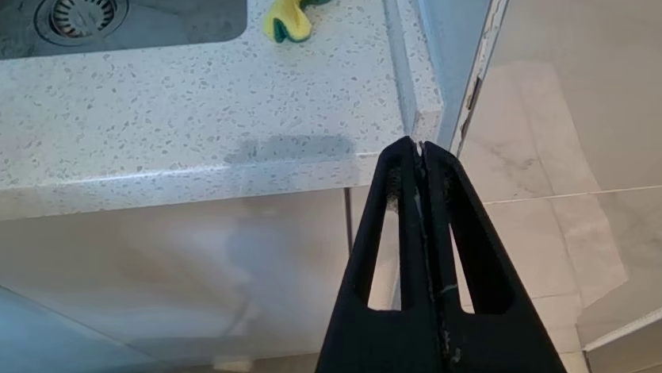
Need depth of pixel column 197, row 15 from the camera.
67.6 centimetres

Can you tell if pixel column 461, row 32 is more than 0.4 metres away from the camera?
nope

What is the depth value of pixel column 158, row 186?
32.2 centimetres

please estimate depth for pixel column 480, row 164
30.7 centimetres

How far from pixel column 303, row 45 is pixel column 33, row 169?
18.5 centimetres

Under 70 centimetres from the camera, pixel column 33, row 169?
yep

